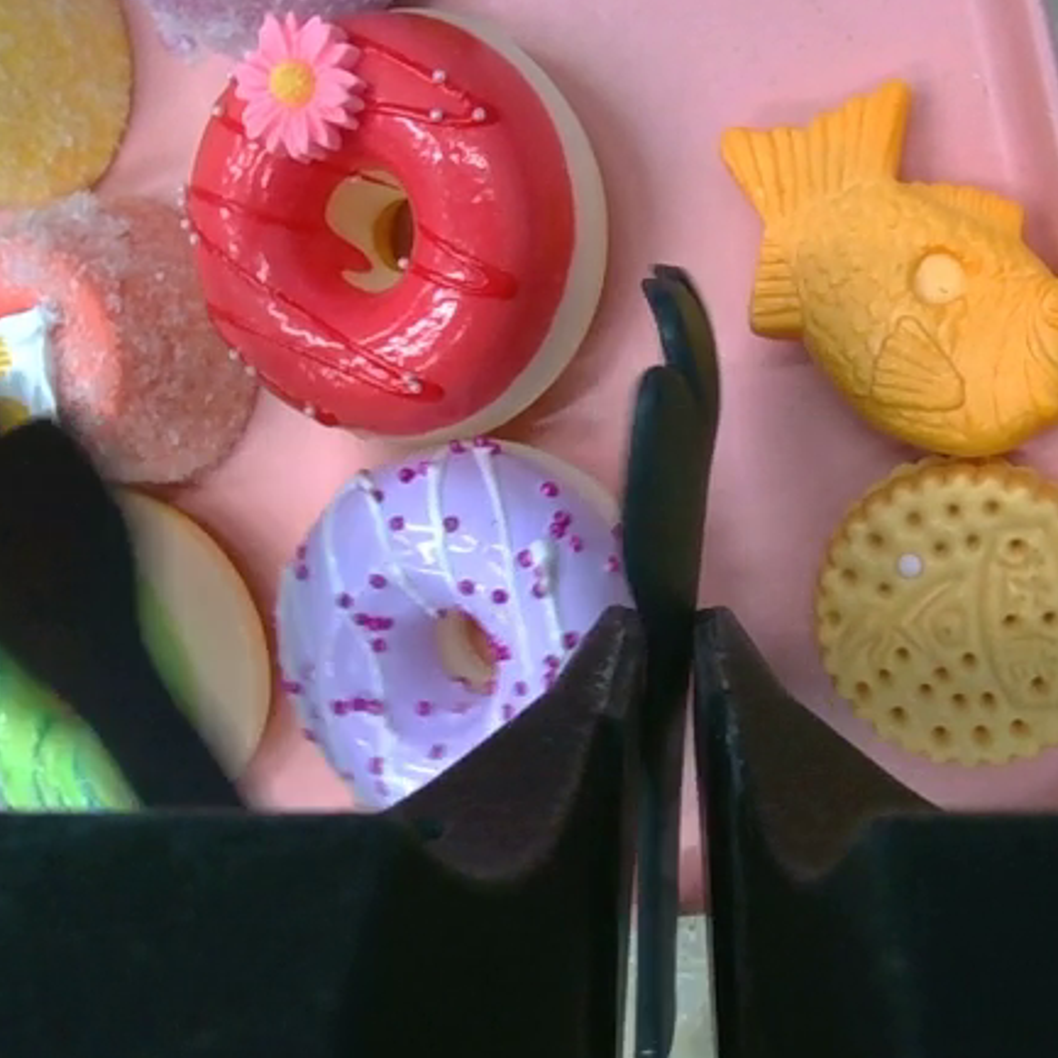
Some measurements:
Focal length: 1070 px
1. Would the purple doughnut @ 460,533 have a bigger row number than the red doughnut @ 460,252 in an image array where row 0 is the top?
yes
2. If detections are sorted by top-left-origin y in descending order, which comes first, the red doughnut @ 460,252 or the purple doughnut @ 460,533?
the purple doughnut
